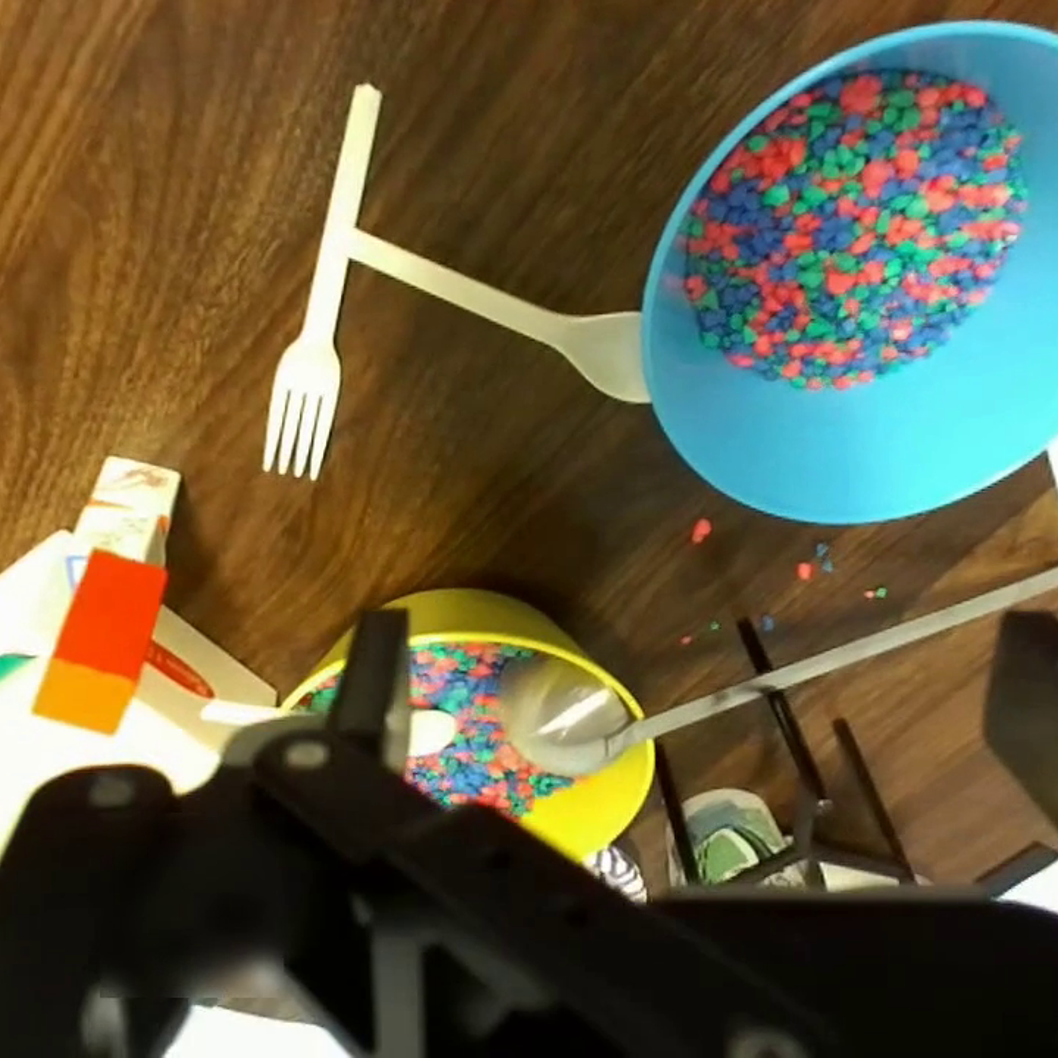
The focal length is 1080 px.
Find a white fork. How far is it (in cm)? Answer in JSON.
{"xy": [301, 409], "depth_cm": 43.1}
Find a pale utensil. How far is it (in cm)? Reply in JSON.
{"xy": [595, 340], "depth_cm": 41.8}
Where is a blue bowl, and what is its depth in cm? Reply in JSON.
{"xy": [836, 457], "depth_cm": 41.8}
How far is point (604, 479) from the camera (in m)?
0.467
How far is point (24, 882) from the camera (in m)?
0.094
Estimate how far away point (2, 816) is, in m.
0.488
